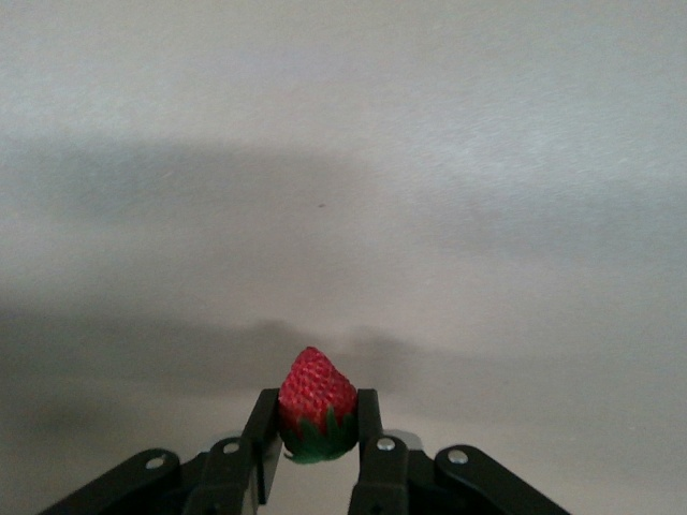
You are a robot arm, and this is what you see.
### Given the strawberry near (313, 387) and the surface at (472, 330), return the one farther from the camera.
surface at (472, 330)

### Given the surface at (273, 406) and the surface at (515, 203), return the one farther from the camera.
surface at (515, 203)

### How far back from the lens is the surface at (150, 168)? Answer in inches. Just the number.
6.9

